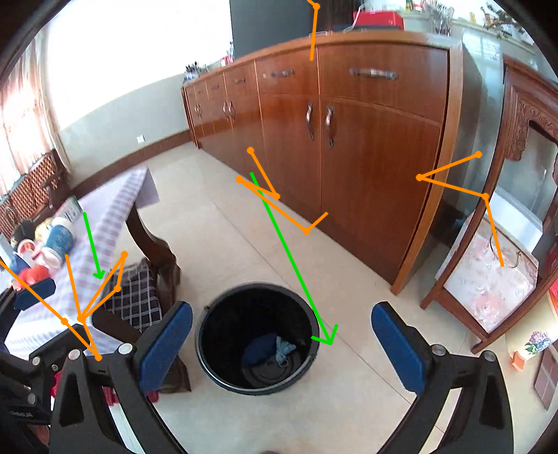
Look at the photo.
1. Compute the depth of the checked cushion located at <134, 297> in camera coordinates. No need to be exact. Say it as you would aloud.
fifty-nine centimetres
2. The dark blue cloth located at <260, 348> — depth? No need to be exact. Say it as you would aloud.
fifty-six centimetres
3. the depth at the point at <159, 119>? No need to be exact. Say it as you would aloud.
two hundred four centimetres
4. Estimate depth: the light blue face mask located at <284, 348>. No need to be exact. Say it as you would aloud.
fifty-five centimetres
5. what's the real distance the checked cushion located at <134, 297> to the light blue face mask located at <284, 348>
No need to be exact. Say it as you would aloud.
fifty-two centimetres
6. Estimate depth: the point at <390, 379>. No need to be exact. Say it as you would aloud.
forty-six centimetres
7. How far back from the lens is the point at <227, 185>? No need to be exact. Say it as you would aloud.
one hundred thirty-four centimetres
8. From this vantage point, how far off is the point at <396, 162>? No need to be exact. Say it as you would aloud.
forty-six centimetres
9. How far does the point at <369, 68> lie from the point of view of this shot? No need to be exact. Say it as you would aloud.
thirty-six centimetres
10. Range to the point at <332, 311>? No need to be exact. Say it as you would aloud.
sixty-five centimetres
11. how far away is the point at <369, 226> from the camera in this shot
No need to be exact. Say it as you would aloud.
sixty-six centimetres
